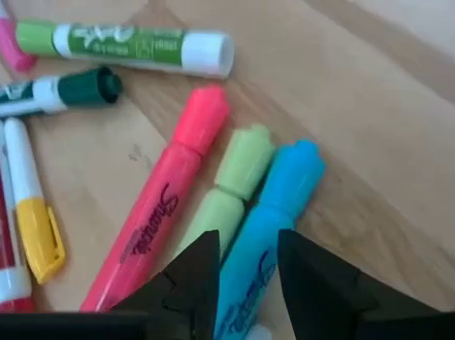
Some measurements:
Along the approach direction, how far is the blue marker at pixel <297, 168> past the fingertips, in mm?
18mm
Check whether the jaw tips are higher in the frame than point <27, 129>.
No
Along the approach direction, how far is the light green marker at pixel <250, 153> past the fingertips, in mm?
27mm
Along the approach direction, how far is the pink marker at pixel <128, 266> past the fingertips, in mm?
15mm
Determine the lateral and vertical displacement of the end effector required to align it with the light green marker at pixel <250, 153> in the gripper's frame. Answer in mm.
Right 1mm / up 25mm
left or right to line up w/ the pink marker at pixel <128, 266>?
Left
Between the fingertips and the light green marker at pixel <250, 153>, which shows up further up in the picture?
The light green marker at pixel <250, 153>
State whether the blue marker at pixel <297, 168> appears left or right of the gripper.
Right
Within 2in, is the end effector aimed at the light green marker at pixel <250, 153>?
Yes
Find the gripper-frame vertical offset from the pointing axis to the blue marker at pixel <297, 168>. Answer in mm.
Up 21mm
